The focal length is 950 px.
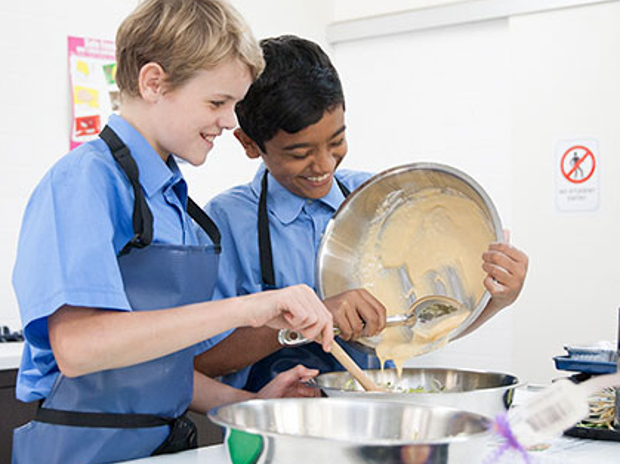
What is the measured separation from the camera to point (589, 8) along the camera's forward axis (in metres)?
4.03

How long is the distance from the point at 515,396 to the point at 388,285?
0.36m

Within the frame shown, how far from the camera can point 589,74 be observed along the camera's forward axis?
4013 millimetres

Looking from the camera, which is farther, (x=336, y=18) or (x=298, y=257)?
(x=336, y=18)

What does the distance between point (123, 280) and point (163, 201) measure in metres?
0.18

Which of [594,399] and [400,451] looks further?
[594,399]

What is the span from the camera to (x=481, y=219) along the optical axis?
6.21 feet

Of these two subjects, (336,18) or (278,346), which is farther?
(336,18)

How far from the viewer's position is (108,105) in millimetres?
3817

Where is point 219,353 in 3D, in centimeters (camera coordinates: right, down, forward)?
(-18, 24, 190)

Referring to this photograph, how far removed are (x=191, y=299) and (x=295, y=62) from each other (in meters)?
0.58

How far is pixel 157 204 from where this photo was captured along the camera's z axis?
164 cm

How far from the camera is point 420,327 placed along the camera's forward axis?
1.93m

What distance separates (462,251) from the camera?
1.95m

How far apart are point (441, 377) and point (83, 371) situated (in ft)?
2.17

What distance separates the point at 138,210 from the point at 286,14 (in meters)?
3.29

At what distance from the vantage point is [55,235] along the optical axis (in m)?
1.43

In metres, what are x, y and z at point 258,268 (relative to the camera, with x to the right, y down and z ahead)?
(-0.11, 0.08, 2.04)

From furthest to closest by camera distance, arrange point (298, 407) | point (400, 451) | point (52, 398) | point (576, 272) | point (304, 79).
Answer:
point (576, 272) > point (304, 79) > point (52, 398) > point (298, 407) > point (400, 451)

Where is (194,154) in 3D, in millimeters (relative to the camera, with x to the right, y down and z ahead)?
(-198, -133, 1630)

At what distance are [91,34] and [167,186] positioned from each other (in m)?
2.32

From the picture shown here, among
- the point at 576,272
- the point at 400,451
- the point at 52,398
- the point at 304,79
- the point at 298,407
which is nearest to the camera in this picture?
the point at 400,451

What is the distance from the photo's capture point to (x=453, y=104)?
4.45 meters
